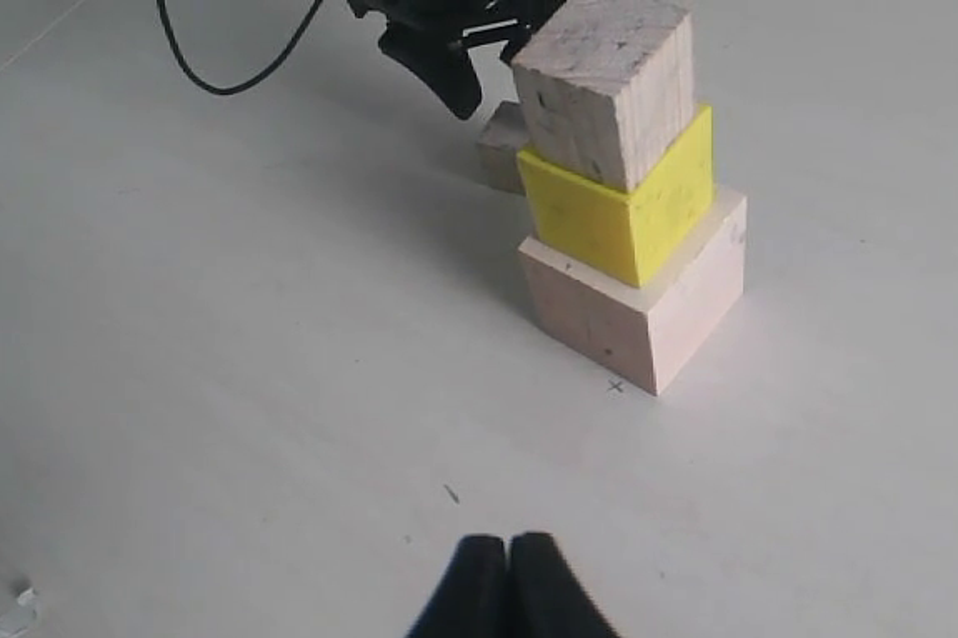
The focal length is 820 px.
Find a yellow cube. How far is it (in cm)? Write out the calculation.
Location: (623, 234)
Edges: (537, 228), (712, 186)
Span in pixels = √((712 − 537)² + (228 − 186)²) = 180 px
True span ≈ 8.3 cm
Depth = focal length × true span ÷ span in pixels = 820 × 8.3 ÷ 180 = 37.8 cm
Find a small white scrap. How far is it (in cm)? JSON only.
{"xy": [17, 620], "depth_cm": 46.0}
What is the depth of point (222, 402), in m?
0.509
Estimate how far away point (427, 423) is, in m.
0.468
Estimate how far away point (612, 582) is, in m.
0.399
